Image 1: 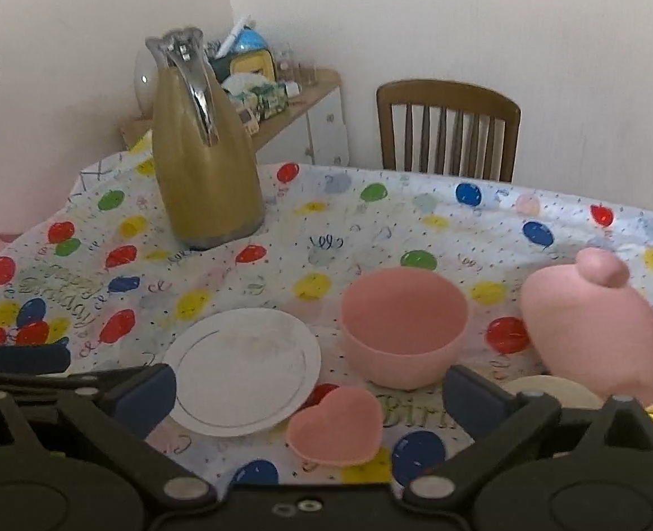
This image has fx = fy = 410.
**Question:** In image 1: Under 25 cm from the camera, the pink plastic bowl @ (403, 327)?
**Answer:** No.

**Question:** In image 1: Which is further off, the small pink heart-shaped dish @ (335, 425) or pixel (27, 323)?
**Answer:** pixel (27, 323)

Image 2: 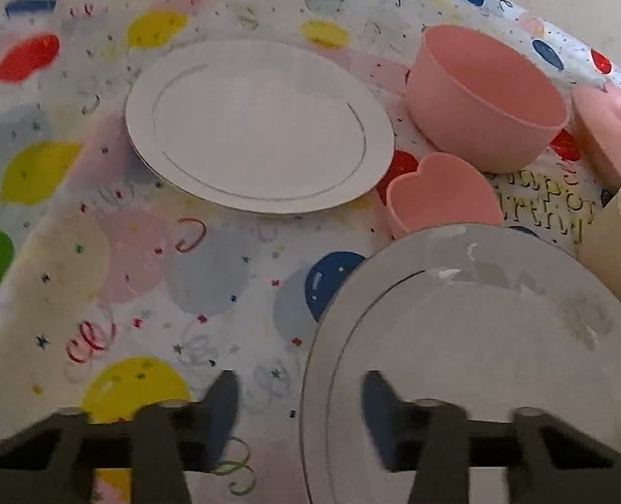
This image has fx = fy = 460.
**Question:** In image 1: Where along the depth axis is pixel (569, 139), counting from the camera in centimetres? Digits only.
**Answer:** 109.9

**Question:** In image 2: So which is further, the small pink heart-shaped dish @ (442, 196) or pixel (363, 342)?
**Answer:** small pink heart-shaped dish @ (442, 196)

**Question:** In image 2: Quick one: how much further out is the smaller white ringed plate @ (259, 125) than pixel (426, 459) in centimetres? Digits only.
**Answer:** 19.2

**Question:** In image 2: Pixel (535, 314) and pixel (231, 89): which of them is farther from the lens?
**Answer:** pixel (231, 89)

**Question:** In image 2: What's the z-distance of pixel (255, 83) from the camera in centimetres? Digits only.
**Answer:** 28.7

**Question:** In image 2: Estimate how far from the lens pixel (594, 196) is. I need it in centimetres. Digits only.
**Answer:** 32.1

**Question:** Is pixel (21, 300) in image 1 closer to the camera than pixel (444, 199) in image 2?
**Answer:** No.

